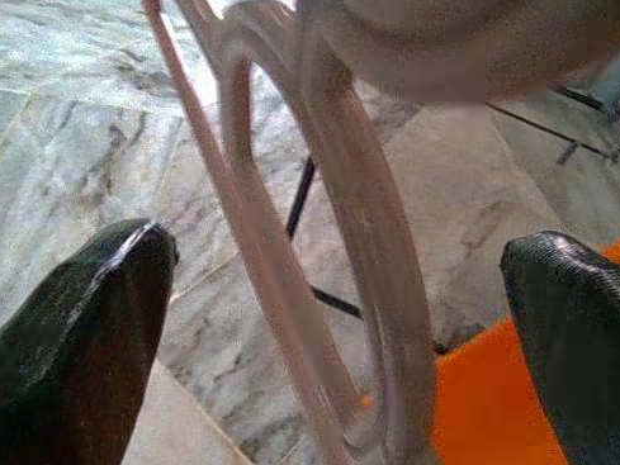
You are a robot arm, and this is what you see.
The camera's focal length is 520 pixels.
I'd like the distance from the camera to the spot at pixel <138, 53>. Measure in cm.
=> Approximately 111.4cm
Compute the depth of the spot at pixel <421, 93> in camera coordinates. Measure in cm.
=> Approximately 6.7cm
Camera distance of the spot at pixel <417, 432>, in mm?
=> Approximately 91mm
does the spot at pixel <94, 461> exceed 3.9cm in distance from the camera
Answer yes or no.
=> Yes
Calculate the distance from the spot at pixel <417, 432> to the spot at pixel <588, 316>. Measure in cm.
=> Approximately 3.7cm
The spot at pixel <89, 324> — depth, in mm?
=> Approximately 66mm
